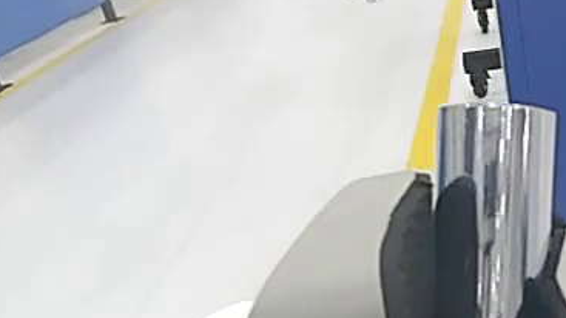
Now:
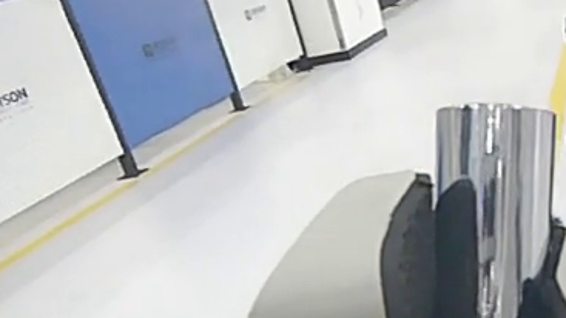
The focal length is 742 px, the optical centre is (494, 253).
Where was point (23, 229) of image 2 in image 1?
out of view
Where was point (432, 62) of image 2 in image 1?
out of view
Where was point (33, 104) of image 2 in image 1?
out of view
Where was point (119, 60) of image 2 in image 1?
out of view
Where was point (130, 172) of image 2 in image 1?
out of view
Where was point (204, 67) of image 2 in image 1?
out of view
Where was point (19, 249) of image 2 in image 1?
out of view
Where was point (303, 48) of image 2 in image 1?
out of view
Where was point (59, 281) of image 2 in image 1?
out of view
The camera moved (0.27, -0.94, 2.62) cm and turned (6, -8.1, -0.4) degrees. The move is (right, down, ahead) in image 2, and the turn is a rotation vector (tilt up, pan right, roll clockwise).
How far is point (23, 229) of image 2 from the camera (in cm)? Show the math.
Match in image 1: out of view, so can't triangulate
Estimated depth ~ 365.1 cm
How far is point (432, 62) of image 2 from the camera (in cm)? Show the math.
Match in image 1: out of view, so can't triangulate
Estimated depth ~ 526.3 cm
